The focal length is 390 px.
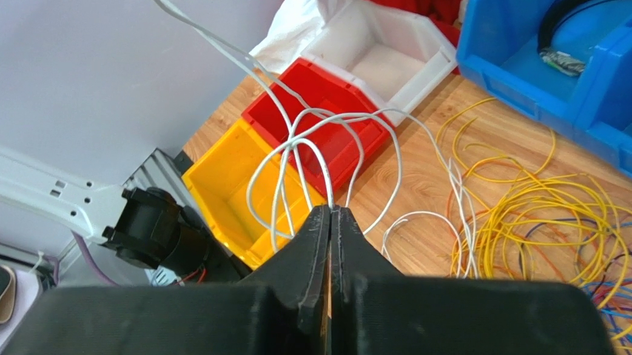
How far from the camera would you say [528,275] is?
1.129 feet

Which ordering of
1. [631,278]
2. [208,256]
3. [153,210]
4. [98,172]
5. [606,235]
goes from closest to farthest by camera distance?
[631,278] < [606,235] < [153,210] < [208,256] < [98,172]

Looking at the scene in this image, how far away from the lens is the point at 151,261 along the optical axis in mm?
479

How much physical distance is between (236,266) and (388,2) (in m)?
0.401

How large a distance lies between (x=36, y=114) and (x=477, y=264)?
0.707 metres

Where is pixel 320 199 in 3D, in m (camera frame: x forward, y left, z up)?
(0.471, -0.006, -0.026)

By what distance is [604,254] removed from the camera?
12.64 inches

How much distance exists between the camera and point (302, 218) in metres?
0.468

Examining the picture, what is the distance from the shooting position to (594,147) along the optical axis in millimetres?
334

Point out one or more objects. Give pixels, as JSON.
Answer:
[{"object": "white cable", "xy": [310, 128]}]

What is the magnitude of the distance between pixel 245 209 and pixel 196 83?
1.091 feet

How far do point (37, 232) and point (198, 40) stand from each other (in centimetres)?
46.3

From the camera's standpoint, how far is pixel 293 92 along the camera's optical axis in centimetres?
57.8

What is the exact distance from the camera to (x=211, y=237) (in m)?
0.567

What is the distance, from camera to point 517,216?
0.374 metres

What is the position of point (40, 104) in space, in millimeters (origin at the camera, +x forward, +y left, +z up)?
(653, 453, 121)

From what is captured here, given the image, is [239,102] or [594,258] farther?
[239,102]

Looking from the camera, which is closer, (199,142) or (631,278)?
(631,278)
